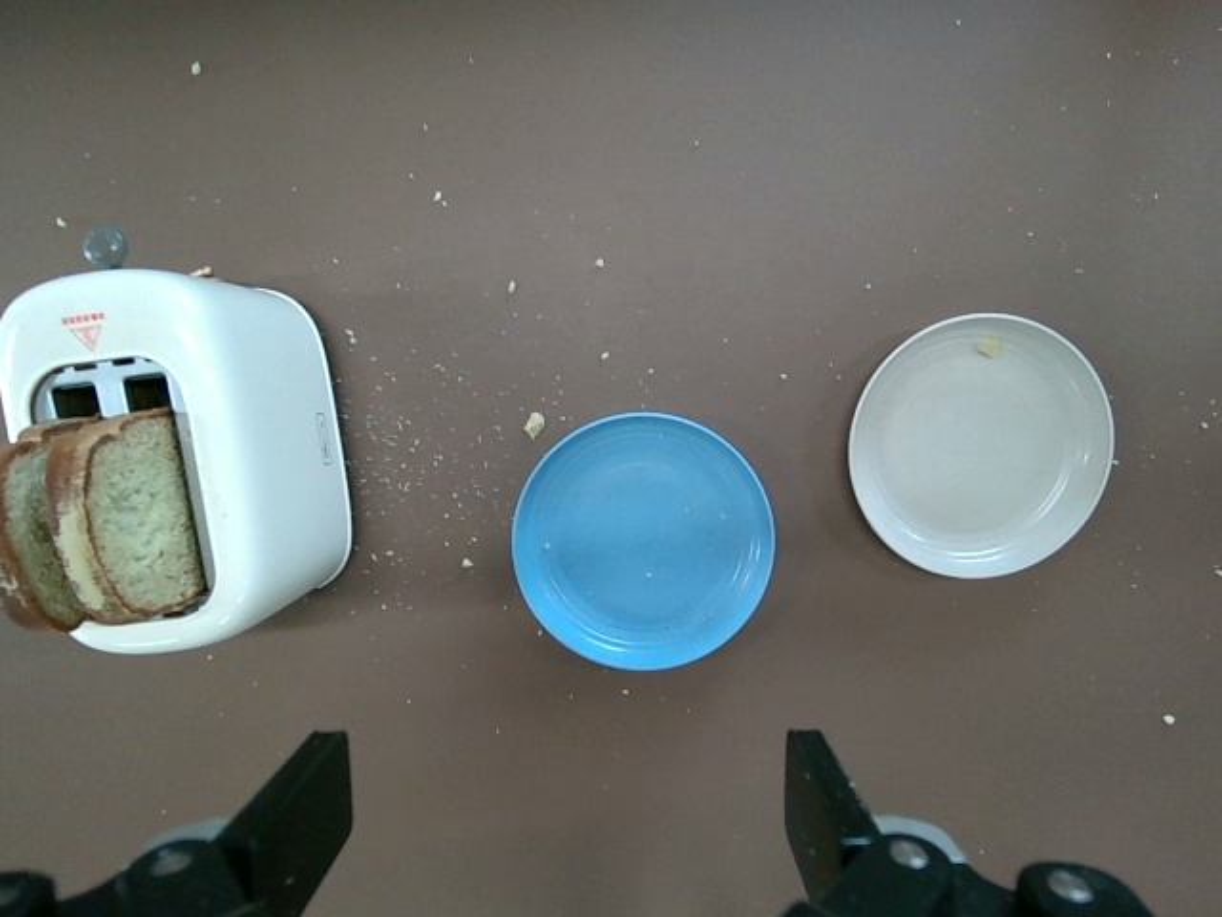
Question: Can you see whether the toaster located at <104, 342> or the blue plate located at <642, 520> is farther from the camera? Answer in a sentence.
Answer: Of the toaster located at <104, 342> and the blue plate located at <642, 520>, the one farther from the camera is the blue plate.

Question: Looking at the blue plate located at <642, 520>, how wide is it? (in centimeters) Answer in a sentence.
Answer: The real-world width of the blue plate located at <642, 520> is close to 19.6 centimeters.

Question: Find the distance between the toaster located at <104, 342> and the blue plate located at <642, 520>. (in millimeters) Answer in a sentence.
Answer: The distance from the toaster located at <104, 342> to the blue plate located at <642, 520> is 363 millimeters.

